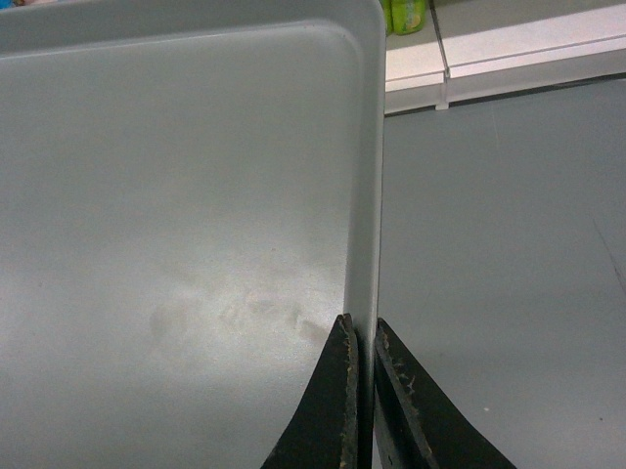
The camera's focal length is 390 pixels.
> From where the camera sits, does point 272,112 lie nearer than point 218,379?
no
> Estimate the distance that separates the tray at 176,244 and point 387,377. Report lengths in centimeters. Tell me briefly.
Just about 7.8 cm.
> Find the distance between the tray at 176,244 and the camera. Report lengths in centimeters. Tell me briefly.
It's 12.3 cm away.
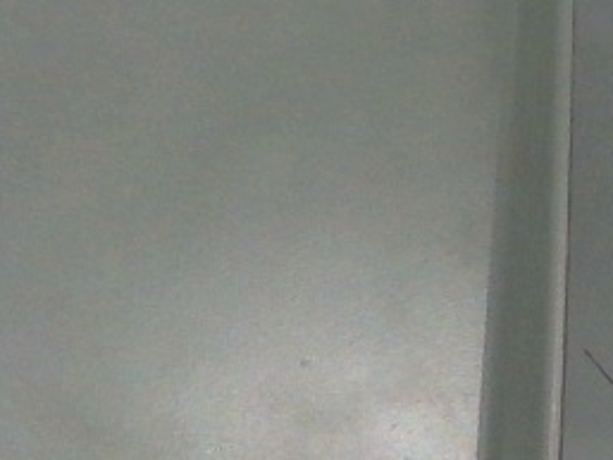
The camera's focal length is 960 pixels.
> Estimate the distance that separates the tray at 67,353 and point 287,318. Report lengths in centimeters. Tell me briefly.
Just about 2.9 cm.
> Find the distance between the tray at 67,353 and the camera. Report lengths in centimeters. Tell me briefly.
It's 12.7 cm away.
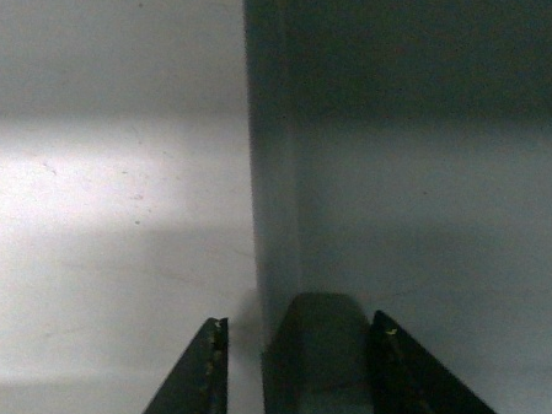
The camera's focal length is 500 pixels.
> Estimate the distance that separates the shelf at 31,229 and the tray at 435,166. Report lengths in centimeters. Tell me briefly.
Just about 8.7 cm.
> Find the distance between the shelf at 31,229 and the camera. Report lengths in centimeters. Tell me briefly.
It's 10.1 cm away.
